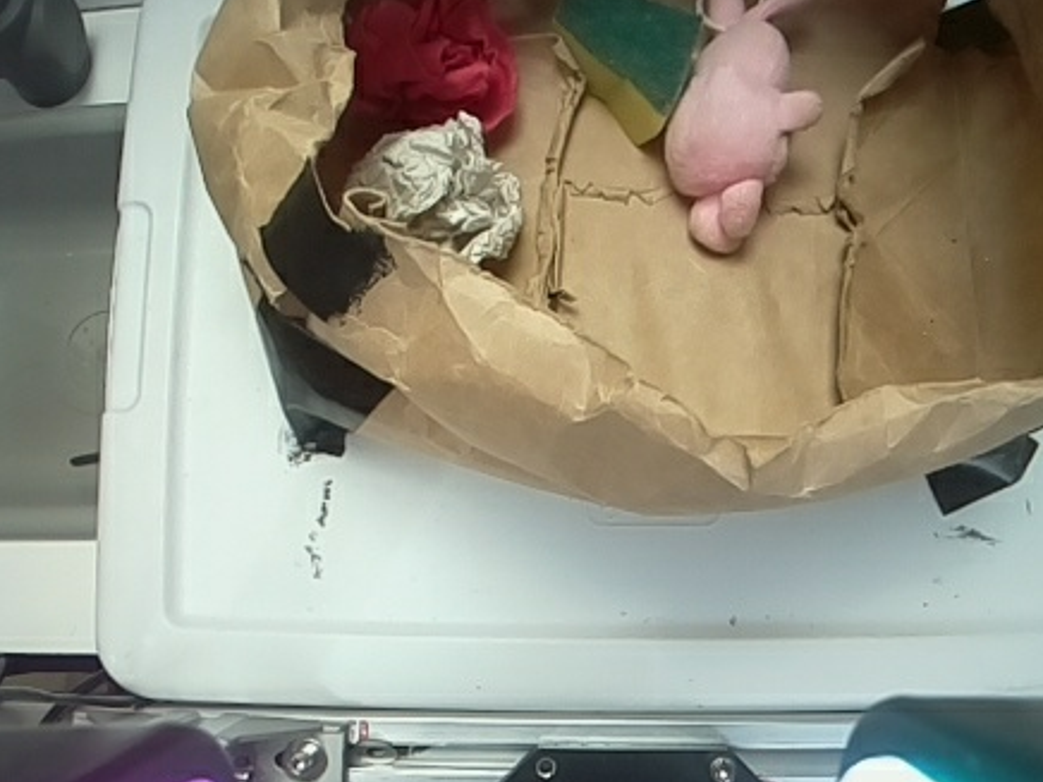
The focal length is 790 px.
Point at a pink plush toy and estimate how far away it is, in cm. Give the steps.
Location: (740, 82)
Endpoints: (686, 94), (809, 125)
Size in the image = √((809 − 686)² + (125 − 94)²) = 127 px
Real size ≈ 4.3 cm
Distance = focal length × real size ÷ size in the image = 790 × 4.3 ÷ 127 = 26.7 cm
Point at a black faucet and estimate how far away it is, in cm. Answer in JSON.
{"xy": [25, 49], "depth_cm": 30.3}
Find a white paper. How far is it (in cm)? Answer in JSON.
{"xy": [441, 185], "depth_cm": 24.8}
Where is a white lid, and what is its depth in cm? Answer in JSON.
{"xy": [627, 591], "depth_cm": 28.4}
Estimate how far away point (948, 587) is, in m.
0.279
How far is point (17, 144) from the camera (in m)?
0.338
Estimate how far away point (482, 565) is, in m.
0.287
